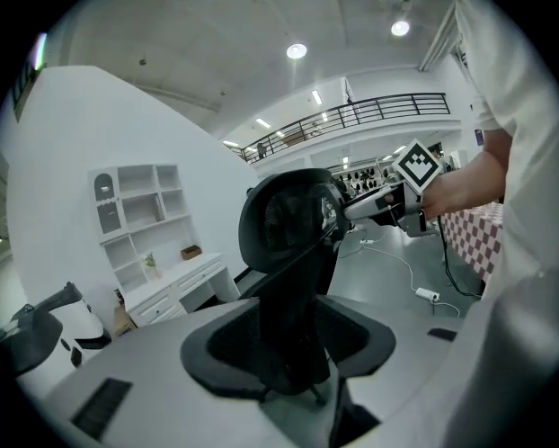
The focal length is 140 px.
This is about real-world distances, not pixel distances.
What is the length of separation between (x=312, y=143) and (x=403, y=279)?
14.310 feet

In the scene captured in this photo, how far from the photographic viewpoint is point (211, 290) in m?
1.769

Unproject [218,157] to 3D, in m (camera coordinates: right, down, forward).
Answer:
(-1.103, -1.201, 2.225)

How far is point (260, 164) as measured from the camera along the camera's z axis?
16.601 ft

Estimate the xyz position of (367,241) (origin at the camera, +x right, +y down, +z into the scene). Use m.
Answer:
(1.673, 0.331, 2.298)

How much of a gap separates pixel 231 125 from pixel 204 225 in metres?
5.998

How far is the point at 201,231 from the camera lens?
69.22 inches

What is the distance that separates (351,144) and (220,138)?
5.976m

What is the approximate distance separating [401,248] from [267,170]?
4.840 meters

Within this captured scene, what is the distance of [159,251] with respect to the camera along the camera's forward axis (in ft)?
4.061

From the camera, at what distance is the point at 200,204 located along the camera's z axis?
179.8cm

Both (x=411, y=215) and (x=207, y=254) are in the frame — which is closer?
(x=411, y=215)

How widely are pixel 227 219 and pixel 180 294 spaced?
4.886ft

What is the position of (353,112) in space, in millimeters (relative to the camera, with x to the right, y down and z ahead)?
(2448, -3769, 3463)

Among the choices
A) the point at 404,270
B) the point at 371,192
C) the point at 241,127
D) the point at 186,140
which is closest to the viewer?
the point at 371,192

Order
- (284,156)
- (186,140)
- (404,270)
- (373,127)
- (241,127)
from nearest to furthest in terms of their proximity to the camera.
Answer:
(404,270), (186,140), (373,127), (284,156), (241,127)

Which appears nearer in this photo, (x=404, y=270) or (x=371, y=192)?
(x=371, y=192)

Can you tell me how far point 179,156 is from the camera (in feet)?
4.989

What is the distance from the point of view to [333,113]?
3726 millimetres

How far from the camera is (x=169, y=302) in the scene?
80.8 centimetres

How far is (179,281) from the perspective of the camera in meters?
0.943

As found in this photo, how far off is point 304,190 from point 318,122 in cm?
546.4

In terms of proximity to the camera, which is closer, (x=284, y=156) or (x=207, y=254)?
(x=207, y=254)
